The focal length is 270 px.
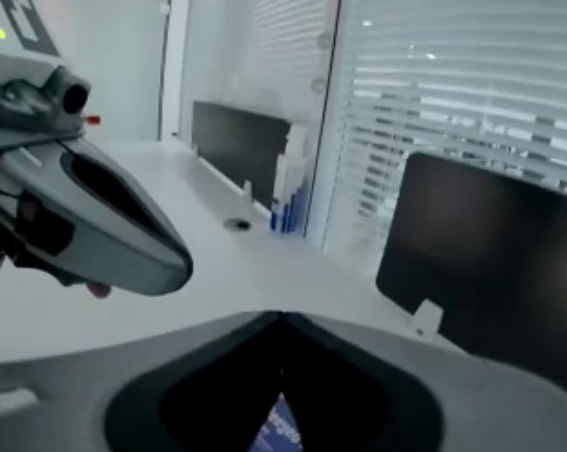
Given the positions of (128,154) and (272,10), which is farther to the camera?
(128,154)

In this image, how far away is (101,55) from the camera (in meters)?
1.673

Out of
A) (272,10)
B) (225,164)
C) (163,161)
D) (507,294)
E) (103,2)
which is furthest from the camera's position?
(103,2)

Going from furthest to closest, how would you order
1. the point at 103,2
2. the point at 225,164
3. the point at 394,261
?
the point at 103,2 → the point at 225,164 → the point at 394,261

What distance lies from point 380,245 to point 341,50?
35.9 cm

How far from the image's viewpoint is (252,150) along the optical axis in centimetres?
69.8

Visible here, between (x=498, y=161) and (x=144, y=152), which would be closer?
(x=498, y=161)

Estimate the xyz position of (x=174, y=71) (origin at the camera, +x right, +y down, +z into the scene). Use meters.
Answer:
(-0.768, -1.037, 1.627)

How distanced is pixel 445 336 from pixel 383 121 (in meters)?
0.330

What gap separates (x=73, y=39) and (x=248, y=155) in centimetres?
215.3

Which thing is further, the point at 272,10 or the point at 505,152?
the point at 272,10

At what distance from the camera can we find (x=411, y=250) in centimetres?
36.8

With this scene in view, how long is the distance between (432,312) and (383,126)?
0.287 m

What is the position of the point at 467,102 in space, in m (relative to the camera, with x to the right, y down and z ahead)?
(0.238, -0.149, 0.289)

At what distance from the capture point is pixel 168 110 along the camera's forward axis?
1.912 meters

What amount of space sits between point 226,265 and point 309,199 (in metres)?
0.215

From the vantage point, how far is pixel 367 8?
0.365 metres

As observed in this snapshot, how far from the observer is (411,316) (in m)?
0.410

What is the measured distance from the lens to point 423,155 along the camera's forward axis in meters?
0.323

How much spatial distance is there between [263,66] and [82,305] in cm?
66.6

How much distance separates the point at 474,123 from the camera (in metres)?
0.289

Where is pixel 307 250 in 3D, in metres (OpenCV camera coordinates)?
(0.048, 0.051, 0.567)

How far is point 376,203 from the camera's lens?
0.449m
